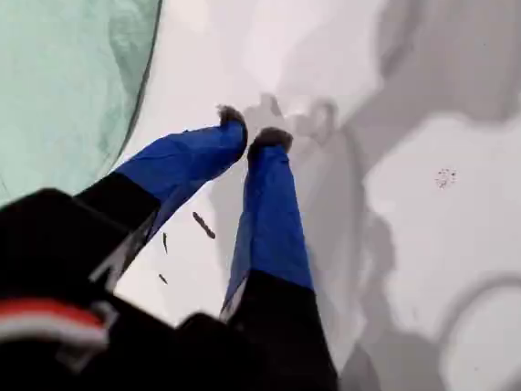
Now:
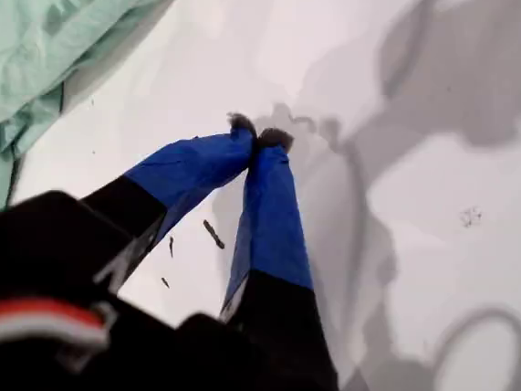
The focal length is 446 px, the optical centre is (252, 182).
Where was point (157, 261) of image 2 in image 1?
[150, 254]
